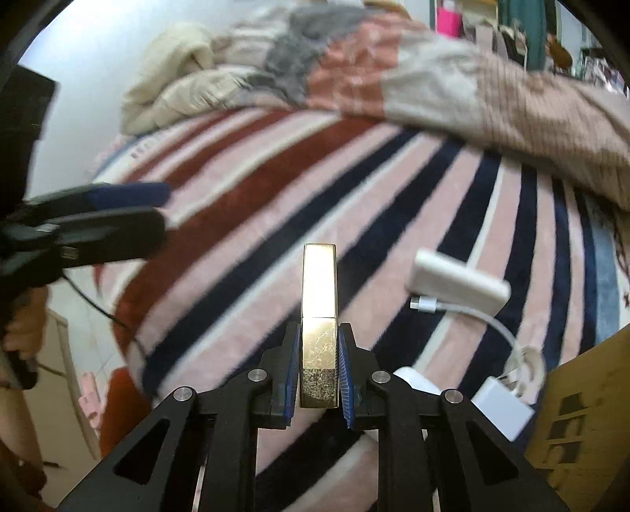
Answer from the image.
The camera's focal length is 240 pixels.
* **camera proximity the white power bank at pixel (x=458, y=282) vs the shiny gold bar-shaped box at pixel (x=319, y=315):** the shiny gold bar-shaped box
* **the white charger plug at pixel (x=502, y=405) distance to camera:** 10.7 cm
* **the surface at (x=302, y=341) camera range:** 10.8 cm
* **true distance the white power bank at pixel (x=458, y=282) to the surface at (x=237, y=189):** 25.2 cm
